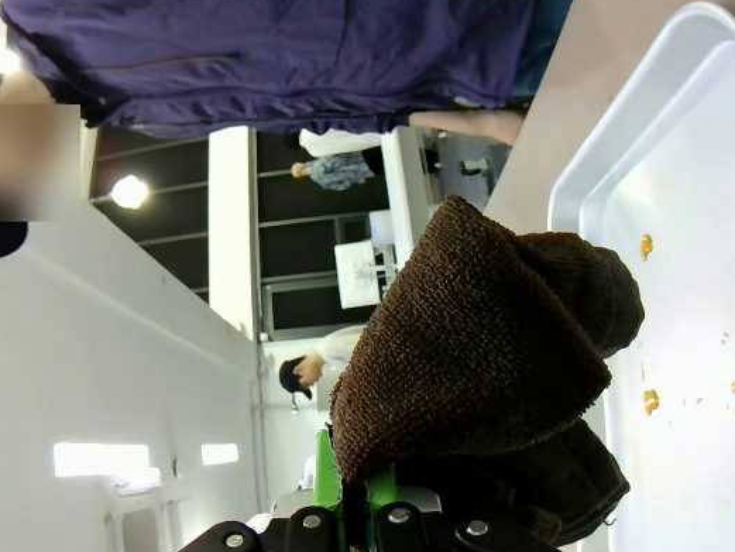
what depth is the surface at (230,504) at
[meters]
about 4.432 meters
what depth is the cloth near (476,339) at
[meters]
about 0.111 meters
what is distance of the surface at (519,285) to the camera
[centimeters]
about 11.1 centimeters
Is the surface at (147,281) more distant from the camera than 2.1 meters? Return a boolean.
true
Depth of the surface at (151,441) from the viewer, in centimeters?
about 316.2 centimeters
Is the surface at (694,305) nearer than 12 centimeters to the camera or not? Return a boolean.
false
